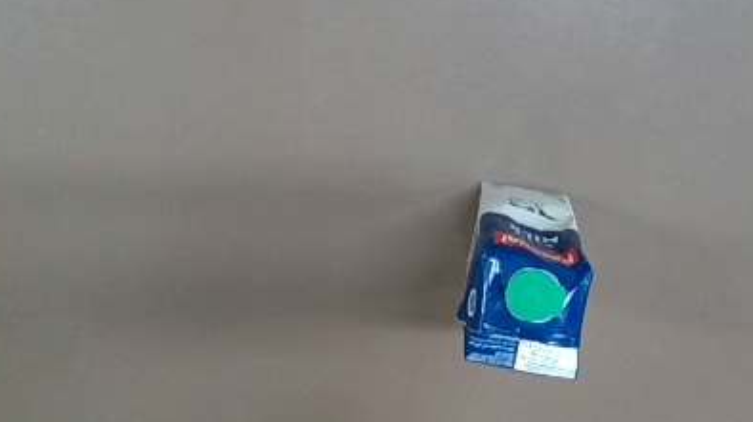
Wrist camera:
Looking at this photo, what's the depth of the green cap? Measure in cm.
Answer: around 44.0 centimetres
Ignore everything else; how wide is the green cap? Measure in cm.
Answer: around 3.6 centimetres
